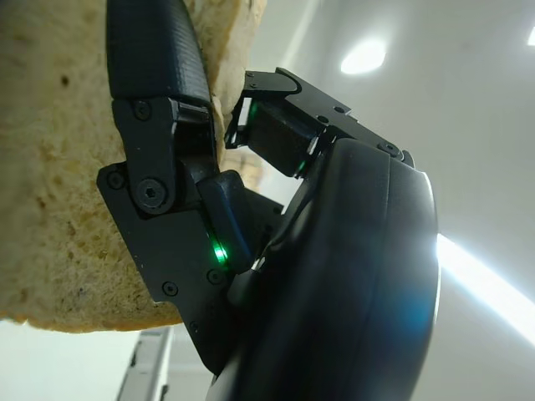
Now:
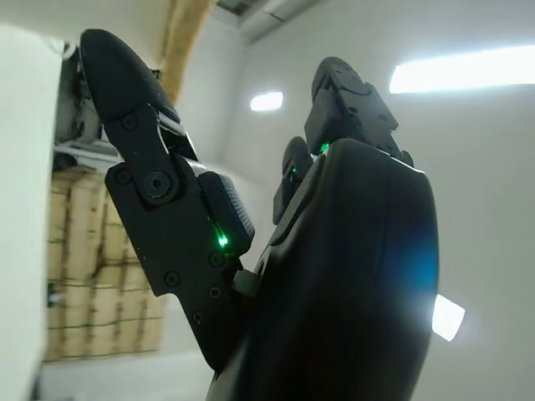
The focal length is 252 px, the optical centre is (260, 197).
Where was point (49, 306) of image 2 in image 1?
hidden
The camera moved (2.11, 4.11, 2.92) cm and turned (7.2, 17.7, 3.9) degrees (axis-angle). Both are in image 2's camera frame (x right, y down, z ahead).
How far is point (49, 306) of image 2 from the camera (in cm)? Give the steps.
In image 1: hidden, so can't triangulate
Depth ~ 204.1 cm
